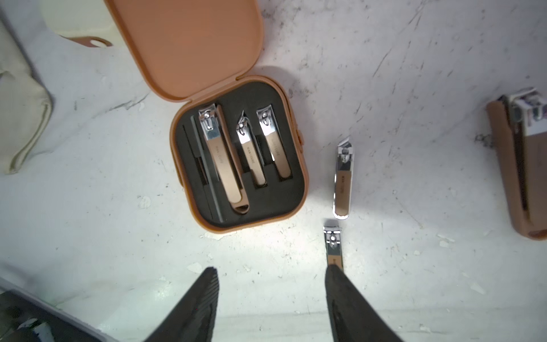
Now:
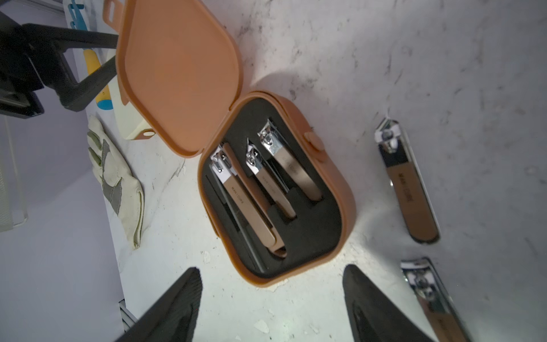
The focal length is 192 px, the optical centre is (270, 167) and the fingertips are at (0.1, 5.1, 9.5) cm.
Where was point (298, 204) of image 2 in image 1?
[271, 176]
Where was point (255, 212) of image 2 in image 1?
[231, 173]
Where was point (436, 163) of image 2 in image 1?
[359, 175]
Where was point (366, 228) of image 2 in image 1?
[309, 204]
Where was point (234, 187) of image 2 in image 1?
[219, 147]
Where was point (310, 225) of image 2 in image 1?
[277, 193]
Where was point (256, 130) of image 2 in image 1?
[255, 108]
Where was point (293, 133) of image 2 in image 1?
[289, 125]
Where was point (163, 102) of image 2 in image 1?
[154, 30]
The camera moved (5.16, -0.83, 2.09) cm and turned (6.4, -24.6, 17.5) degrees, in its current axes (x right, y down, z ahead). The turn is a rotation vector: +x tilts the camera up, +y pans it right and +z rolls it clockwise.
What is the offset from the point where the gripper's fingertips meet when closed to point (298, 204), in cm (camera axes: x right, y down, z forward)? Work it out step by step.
In image 1: (271, 176)
Lens distortion: small
Without the rotation = (271, 176) rotated by (-6.4, 24.6, -17.5) degrees = (365, 185)
Shift in x = 365 - 298 = 67 px
Pixels from centre = 365 - 270 = 95 px
Depth = (focal length * move right - pixels from centre * move ahead) / shift = (192 * 5.16 - 95 * 2.09) / 67 = (990.72 - 198.55) / 67 = 792.17 / 67 = 11.8 cm
Right of the camera ≈ 1.7 cm
Down from the camera ≈ 2.1 cm
From the fingertips = (right, down, depth) - fingertips = (1.7, 2.1, 11.8) - (0.1, 5.1, 9.5) = (1.6, -3.0, 2.3) cm
Would the fingertips close on that exact spot? no
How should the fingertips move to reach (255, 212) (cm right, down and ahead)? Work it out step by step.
In image 1: (231, 173)
Lens distortion: small
Without the rotation = (231, 173) rotated by (-6.4, 24.6, -17.5) degrees = (321, 194)
Shift in x = 321 - 255 = 66 px
Pixels from centre = 321 - 270 = 51 px
Depth = (focal length * move right - pixels from centre * move ahead) / shift = (192 * 5.16 - 51 * 2.09) / 66 = (990.72 - 106.59) / 66 = 884.13 / 66 = 13.4 cm
Right of the camera ≈ -1.0 cm
Down from the camera ≈ 2.9 cm
From the fingertips = (right, down, depth) - fingertips = (-1.0, 2.9, 13.4) - (0.1, 5.1, 9.5) = (-1.1, -2.2, 3.9) cm
Would the fingertips close on that exact spot? no
